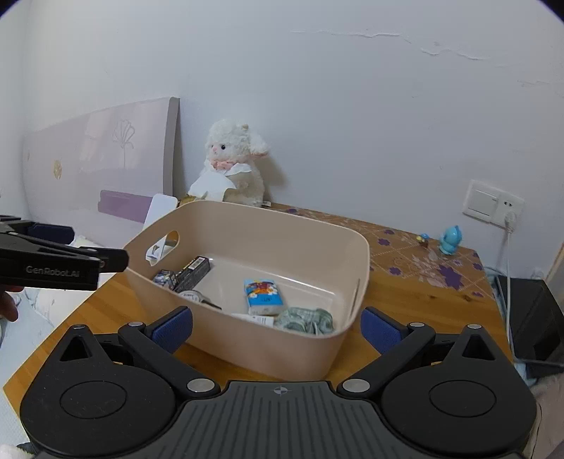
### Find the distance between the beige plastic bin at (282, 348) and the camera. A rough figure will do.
234 mm

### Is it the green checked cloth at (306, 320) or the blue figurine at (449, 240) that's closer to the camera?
the green checked cloth

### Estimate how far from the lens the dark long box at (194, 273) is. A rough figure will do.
424 mm

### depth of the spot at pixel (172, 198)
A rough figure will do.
429 mm

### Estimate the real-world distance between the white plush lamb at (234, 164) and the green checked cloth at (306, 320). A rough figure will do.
403 mm

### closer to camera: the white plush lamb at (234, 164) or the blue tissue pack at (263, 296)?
the blue tissue pack

